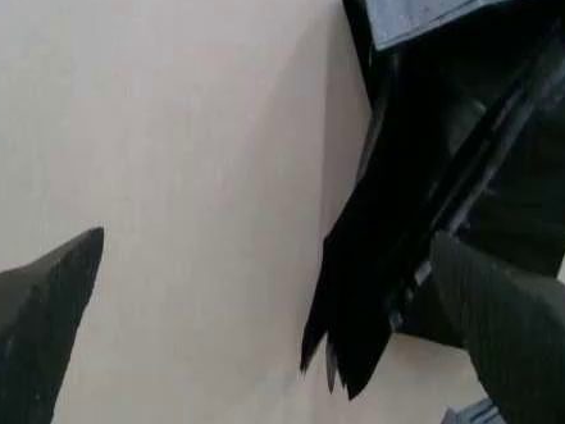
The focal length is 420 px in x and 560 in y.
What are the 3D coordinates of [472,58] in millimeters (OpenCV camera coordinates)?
(135, -82, 323)

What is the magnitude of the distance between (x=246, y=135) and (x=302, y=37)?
0.274 feet

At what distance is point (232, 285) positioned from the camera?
437 millimetres

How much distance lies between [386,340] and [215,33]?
0.255 meters

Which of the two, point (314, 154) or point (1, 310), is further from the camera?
point (314, 154)

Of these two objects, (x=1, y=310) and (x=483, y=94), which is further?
(x=483, y=94)

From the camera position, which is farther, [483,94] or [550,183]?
[550,183]

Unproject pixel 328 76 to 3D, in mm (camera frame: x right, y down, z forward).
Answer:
(42, -96, 409)

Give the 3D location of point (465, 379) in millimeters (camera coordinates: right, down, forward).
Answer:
(233, 162, 555)

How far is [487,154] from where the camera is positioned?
34.5 cm

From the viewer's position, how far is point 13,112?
0.346m

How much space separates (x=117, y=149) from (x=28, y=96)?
82mm

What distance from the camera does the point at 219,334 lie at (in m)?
0.449

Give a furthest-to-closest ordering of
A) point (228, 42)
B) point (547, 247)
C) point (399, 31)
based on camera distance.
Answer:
point (547, 247) → point (228, 42) → point (399, 31)

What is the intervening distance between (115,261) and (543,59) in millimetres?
381

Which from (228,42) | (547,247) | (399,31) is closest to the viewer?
(399,31)

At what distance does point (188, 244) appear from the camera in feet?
1.359

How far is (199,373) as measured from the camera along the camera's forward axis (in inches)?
17.92

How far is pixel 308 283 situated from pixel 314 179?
3.52 inches

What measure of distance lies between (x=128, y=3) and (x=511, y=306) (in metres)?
0.345

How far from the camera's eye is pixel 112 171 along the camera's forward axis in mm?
379

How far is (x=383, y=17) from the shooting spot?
321 mm

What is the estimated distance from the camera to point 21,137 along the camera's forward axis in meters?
0.352
